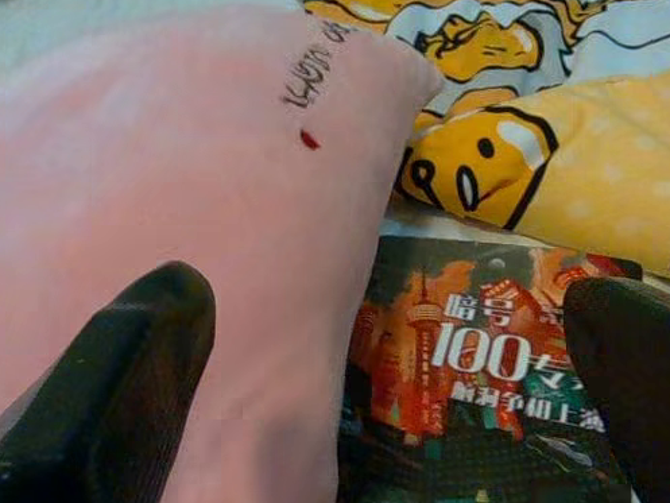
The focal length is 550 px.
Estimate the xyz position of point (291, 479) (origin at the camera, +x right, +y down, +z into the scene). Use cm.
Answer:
(-1.2, 6.4, 15.5)

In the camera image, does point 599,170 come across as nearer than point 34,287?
No

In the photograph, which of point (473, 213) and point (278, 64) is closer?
point (278, 64)

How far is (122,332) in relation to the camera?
73 millimetres

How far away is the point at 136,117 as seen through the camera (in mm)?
206

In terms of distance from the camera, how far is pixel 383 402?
0.819 ft

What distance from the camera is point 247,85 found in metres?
0.23

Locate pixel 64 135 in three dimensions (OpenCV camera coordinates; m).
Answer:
(-0.096, -0.041, 0.196)

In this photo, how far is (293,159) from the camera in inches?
8.45

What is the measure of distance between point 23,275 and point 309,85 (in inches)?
5.54

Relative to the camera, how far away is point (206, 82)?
224mm

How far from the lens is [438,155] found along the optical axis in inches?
13.17

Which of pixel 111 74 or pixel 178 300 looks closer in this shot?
pixel 178 300

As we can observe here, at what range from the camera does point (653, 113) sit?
314 millimetres

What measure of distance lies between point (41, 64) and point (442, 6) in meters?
0.44

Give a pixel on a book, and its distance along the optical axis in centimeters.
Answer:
[492, 436], 22.6 centimeters

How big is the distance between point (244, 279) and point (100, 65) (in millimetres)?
114
